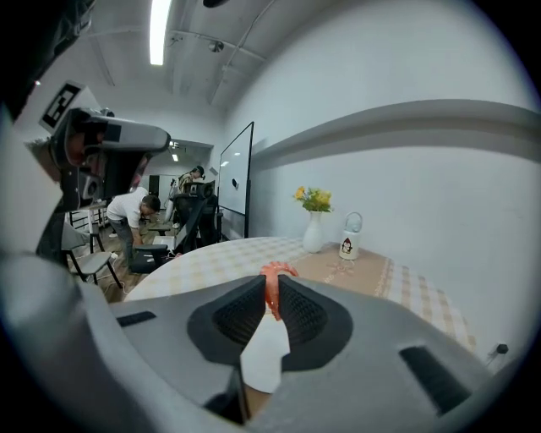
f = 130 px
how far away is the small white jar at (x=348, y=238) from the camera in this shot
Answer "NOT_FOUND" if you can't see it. 50 centimeters
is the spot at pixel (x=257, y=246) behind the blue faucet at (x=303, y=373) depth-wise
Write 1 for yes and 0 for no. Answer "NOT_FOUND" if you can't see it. NOT_FOUND
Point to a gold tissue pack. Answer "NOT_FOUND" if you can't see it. NOT_FOUND
